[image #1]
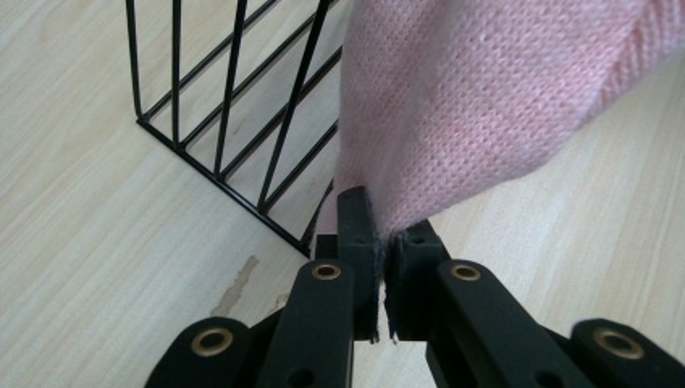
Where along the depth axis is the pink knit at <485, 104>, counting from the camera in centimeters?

Estimated at 7.3 centimetres.

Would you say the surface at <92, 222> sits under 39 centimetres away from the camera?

Yes.

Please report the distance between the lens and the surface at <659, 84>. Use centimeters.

It's 25.9 centimetres away.

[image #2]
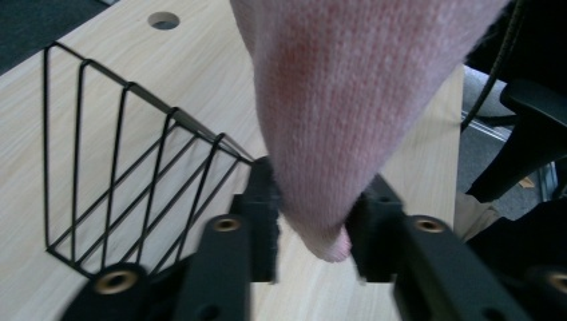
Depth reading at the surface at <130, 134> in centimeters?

Somewhere near 35.6 centimetres.

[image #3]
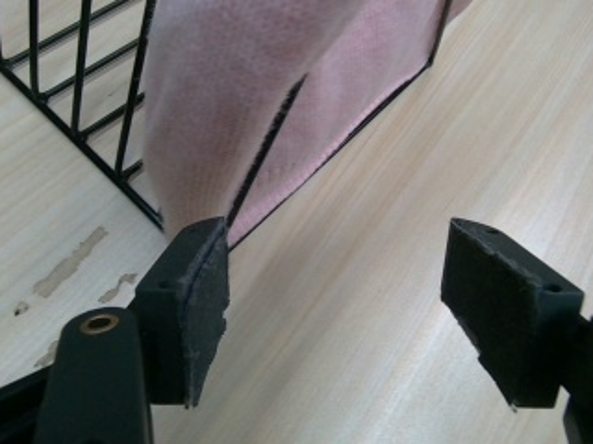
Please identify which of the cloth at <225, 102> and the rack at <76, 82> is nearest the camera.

Going with the cloth.

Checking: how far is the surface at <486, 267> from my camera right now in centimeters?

Roughly 8.4 centimetres.

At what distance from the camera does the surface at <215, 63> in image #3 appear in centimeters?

8.2 centimetres from the camera.

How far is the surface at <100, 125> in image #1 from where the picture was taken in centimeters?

21.5 centimetres.

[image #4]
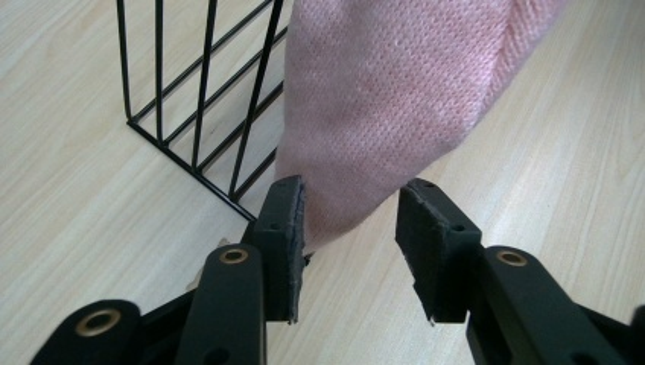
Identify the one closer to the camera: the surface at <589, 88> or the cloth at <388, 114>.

The cloth at <388, 114> is closest.

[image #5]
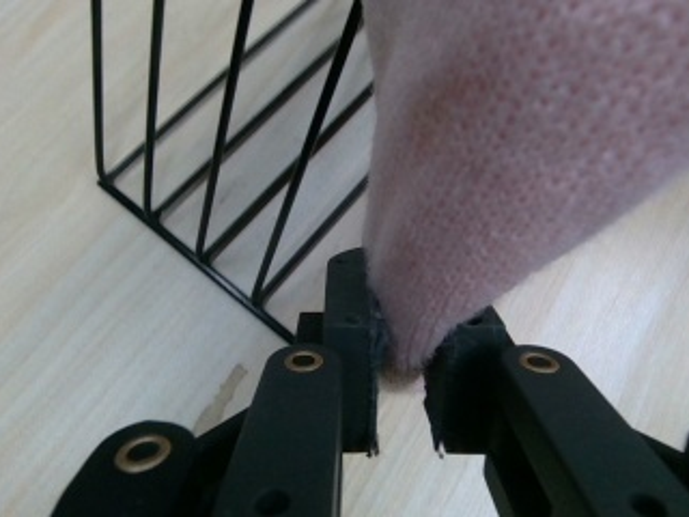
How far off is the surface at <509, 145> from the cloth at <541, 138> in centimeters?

~0.4 centimetres

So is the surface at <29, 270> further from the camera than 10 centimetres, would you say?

Yes.

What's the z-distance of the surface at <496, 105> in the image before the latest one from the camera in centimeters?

The surface at <496, 105> in the image before the latest one sits about 26.5 centimetres away.

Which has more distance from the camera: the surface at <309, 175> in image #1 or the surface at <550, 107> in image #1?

The more distant is the surface at <309, 175> in image #1.

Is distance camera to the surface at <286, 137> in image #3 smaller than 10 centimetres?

No.

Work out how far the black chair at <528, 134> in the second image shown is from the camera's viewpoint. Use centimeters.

It's roughly 52.8 centimetres from the lens.

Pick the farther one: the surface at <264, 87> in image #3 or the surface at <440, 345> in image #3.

I'd go with the surface at <440, 345> in image #3.

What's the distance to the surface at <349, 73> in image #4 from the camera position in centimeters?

Close to 9.0 centimetres.

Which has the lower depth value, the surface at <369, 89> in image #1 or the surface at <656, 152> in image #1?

the surface at <369, 89> in image #1

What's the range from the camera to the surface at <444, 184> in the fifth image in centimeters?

Depth: 6.8 centimetres.

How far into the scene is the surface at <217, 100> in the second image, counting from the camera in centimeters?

Close to 40.9 centimetres.

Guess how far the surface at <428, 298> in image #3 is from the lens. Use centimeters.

Approximately 19.9 centimetres.

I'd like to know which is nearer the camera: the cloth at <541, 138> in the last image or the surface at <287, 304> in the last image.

That's the cloth at <541, 138> in the last image.

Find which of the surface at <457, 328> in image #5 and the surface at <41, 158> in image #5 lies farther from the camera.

The surface at <41, 158> in image #5 is further.

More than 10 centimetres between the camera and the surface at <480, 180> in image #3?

Yes.

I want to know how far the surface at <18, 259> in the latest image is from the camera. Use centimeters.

21.1 centimetres or so.

